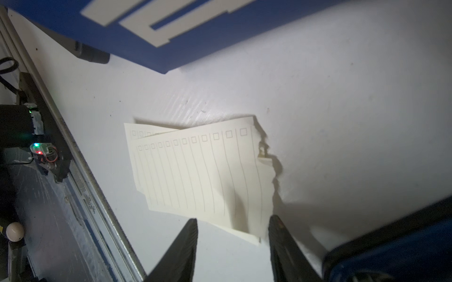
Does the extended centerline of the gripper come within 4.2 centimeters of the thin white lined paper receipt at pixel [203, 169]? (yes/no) yes
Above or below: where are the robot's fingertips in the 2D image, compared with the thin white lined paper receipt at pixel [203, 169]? below
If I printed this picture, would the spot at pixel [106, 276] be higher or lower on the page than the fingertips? lower
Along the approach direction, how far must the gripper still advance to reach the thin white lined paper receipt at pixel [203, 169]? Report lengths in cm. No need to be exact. 4 centimeters
